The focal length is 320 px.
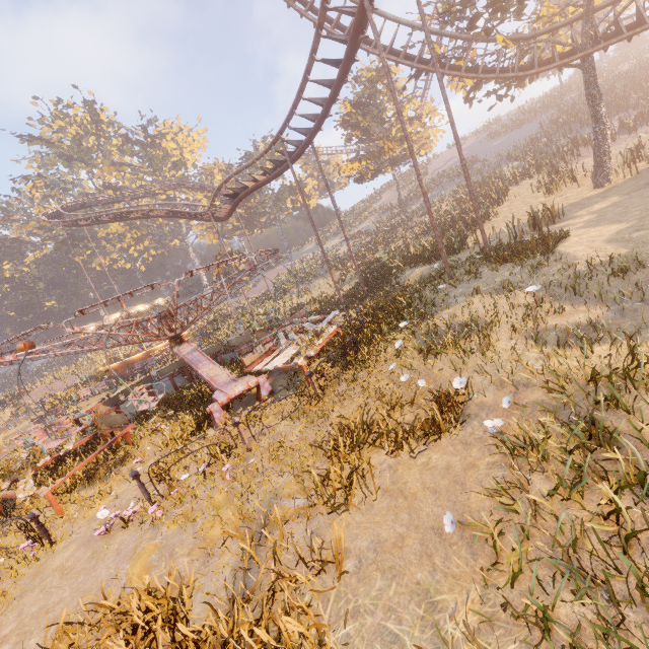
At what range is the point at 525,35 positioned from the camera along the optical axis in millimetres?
16984

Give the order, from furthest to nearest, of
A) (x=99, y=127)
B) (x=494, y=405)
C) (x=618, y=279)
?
1. (x=99, y=127)
2. (x=618, y=279)
3. (x=494, y=405)

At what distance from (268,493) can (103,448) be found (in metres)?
5.83

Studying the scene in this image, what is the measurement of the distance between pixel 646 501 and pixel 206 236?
67.4 metres

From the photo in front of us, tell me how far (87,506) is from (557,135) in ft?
154

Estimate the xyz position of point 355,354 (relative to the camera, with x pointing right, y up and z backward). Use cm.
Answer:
(89, -86, -931)

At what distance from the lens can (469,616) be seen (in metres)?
2.63

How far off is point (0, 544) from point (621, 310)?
13231mm

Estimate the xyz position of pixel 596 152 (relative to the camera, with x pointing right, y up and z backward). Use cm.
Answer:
(1432, 904, -1706)

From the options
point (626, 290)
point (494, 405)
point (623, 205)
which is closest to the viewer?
point (494, 405)

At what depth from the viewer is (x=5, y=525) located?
761 cm

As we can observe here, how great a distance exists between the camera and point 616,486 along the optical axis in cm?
288

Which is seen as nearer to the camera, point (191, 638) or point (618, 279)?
point (191, 638)

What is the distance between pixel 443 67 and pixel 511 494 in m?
23.2

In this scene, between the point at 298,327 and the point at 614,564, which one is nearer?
the point at 614,564

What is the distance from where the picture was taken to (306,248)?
215 ft

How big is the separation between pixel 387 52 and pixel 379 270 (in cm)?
1259

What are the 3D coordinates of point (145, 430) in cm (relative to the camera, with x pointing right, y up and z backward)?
(-591, -350, -1072)

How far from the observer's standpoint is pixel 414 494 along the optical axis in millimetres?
4242

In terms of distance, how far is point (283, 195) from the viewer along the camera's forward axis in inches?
2072

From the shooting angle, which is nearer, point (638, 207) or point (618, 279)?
point (618, 279)

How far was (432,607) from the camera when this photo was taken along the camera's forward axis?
2816mm

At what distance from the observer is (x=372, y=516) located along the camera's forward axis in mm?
4043
